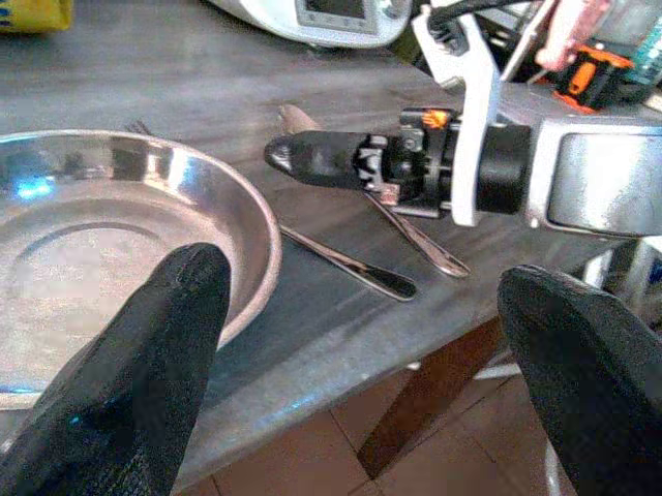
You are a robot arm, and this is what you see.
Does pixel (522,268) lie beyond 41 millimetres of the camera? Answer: yes
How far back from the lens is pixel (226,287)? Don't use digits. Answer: one hundred millimetres
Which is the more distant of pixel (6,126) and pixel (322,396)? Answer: pixel (6,126)
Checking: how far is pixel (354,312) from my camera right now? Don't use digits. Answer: two hundred thirty-two millimetres
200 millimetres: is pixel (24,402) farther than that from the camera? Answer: no
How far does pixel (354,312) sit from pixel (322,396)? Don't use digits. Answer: fifty-four millimetres
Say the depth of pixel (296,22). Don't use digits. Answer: five hundred five millimetres
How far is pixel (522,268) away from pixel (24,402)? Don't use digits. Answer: one hundred seventy millimetres
